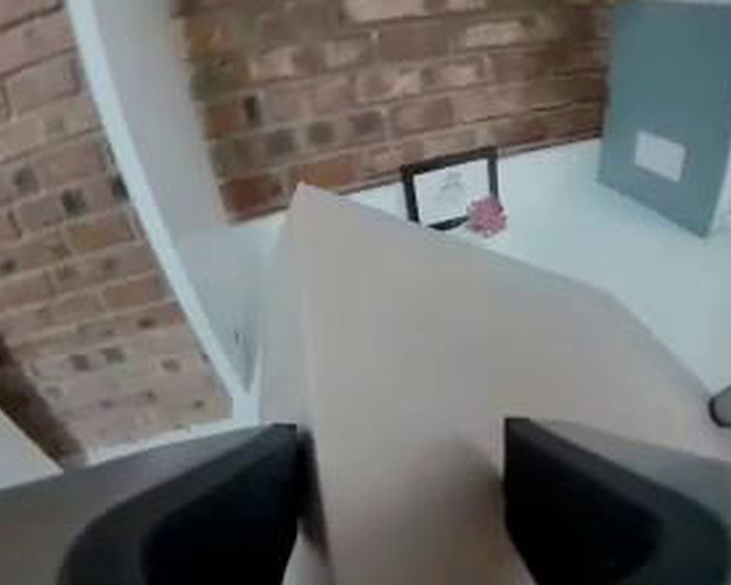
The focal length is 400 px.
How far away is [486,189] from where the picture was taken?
585mm

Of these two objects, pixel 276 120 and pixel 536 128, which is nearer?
pixel 276 120

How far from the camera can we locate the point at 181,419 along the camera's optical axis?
85.9 cm

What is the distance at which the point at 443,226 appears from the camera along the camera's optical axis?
60.0 centimetres

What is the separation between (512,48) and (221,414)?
0.931 metres

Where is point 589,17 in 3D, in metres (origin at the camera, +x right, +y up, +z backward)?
(0.392, 0.476, -0.534)

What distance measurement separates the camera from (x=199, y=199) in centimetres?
40.5

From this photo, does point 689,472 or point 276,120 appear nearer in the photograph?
point 689,472

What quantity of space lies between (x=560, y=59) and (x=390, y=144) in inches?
13.58

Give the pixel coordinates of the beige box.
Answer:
(430, 348)

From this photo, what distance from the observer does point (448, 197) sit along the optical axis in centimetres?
57.6

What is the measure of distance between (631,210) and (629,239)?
0.285ft

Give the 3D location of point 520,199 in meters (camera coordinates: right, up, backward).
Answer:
(0.261, 0.153, -0.630)

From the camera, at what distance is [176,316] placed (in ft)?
2.320

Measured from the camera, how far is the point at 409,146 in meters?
0.616

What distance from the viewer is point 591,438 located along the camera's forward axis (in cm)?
8.1

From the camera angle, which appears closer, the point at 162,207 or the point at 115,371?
the point at 162,207

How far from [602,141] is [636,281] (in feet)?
1.005
